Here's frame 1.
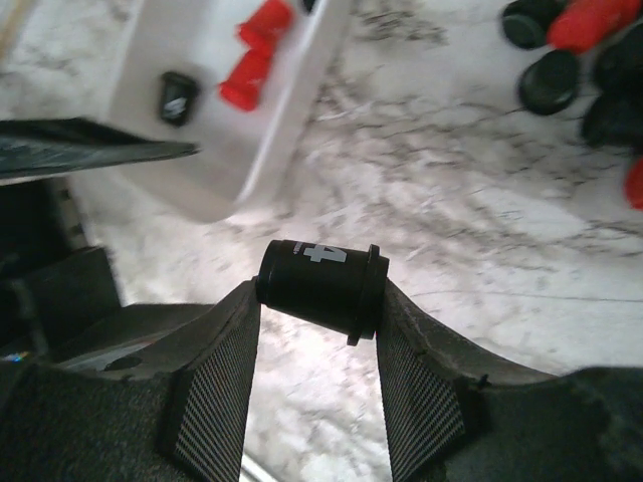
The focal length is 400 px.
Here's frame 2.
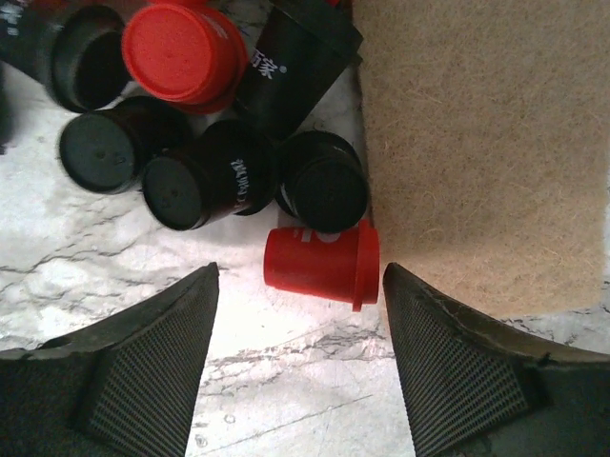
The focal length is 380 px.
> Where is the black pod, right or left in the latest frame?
left
